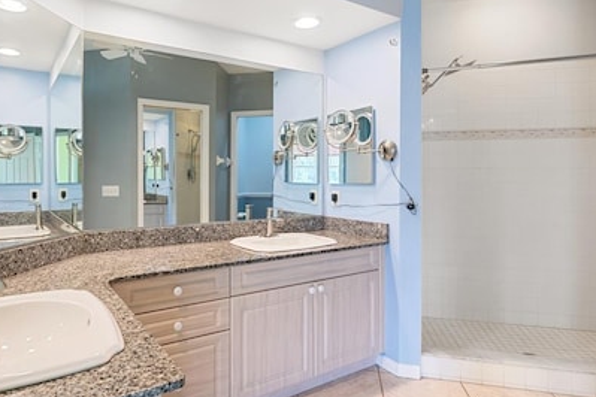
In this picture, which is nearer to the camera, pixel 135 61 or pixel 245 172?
pixel 135 61

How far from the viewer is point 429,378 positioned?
2.45 m

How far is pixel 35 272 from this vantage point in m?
1.42

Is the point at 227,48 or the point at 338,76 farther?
the point at 338,76

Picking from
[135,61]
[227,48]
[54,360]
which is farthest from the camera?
[227,48]

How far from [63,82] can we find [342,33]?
1.72m

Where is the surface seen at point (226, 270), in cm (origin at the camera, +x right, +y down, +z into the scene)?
(-36, 34, 176)

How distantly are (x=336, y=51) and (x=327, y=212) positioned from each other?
117 cm

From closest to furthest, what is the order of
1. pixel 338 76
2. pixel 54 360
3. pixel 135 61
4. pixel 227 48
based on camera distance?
pixel 54 360 → pixel 135 61 → pixel 227 48 → pixel 338 76

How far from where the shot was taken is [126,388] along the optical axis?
70 cm

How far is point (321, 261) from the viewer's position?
2131 millimetres

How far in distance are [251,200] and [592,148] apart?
8.09 feet

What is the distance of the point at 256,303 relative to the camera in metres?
1.87

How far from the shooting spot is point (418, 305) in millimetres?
2434

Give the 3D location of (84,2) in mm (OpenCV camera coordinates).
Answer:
(-1117, -1024, 1723)

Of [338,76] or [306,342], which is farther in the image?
[338,76]

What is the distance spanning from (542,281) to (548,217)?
47cm

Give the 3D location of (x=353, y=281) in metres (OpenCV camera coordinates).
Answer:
(0.29, 0.48, 2.29)

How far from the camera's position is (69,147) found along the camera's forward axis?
1.68m

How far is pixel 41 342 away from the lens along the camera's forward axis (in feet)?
3.46

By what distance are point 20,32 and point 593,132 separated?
3.63 m

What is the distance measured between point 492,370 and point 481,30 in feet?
7.80

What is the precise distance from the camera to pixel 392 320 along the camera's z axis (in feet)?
8.15
